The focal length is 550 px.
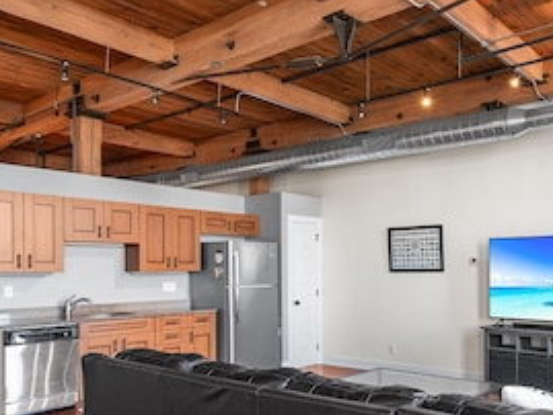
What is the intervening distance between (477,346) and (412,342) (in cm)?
93

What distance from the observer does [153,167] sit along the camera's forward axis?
990 centimetres

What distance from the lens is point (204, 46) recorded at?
469 cm

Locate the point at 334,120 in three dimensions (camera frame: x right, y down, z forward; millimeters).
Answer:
(717, -988, 6544)

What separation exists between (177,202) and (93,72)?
6.40 feet

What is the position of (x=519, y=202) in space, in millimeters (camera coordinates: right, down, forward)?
(2572, -76, 5493)

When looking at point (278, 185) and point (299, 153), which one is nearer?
point (299, 153)

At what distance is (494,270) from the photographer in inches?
216

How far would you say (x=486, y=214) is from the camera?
5.79 m

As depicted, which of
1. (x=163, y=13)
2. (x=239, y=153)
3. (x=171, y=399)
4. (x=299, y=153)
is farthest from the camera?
(x=239, y=153)

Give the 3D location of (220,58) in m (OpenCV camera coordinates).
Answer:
(-0.34, -1.08, 4.51)

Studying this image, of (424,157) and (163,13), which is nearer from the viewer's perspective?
(163,13)

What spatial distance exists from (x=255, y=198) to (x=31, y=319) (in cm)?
295

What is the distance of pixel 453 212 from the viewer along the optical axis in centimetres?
612

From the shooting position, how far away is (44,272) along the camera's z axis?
6.20 meters

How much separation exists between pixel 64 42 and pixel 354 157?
274 centimetres

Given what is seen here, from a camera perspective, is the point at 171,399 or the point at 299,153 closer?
the point at 171,399

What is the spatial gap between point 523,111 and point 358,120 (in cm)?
221

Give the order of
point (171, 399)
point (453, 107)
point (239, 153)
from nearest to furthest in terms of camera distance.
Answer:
point (171, 399) < point (453, 107) < point (239, 153)

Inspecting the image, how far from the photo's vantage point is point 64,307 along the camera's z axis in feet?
20.9

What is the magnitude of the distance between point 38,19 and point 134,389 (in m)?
2.72

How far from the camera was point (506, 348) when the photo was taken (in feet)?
16.6

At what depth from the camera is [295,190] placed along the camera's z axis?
816 cm
